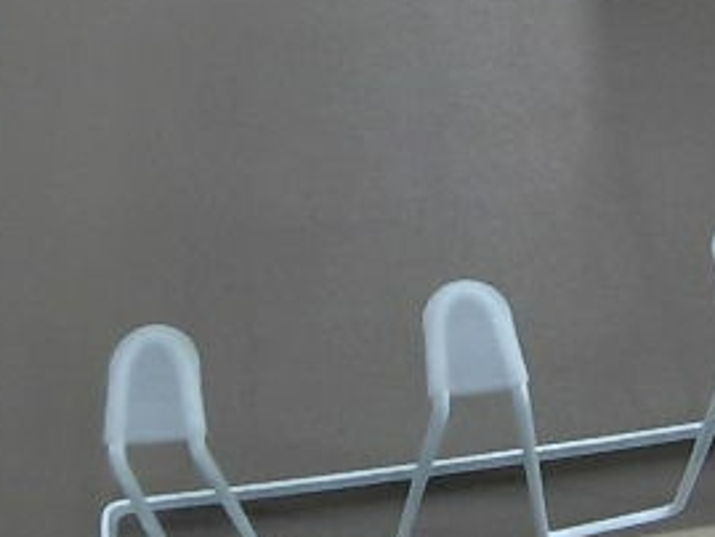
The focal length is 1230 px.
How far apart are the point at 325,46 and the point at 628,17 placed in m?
0.116

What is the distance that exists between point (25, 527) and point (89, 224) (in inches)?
4.26

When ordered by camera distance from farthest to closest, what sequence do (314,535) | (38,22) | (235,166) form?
(38,22) > (235,166) > (314,535)

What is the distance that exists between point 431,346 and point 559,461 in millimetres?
161

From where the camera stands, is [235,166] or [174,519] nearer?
[174,519]

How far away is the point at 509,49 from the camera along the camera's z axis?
1.514 ft

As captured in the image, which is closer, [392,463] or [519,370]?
[519,370]

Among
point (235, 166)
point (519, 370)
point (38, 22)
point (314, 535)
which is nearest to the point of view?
point (519, 370)

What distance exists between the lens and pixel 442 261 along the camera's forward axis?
0.431 m

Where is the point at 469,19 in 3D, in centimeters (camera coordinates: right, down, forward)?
(4.3, -9.6, 46.7)

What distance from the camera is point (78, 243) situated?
44.4 cm

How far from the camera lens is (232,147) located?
0.454m

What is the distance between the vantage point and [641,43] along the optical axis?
1.503ft

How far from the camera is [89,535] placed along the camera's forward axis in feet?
1.324

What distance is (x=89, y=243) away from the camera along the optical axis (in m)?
0.444

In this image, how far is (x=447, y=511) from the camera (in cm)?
39.7

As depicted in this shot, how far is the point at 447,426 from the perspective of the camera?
0.409 metres

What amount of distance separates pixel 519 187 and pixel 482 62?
0.054 metres

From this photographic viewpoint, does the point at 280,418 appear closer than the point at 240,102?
Yes

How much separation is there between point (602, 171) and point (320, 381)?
126 millimetres

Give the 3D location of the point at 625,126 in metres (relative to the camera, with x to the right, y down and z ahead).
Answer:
(0.098, -0.052, 0.446)

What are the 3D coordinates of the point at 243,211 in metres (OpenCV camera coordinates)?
(-0.041, -0.021, 0.444)

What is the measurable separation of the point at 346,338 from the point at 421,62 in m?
0.113
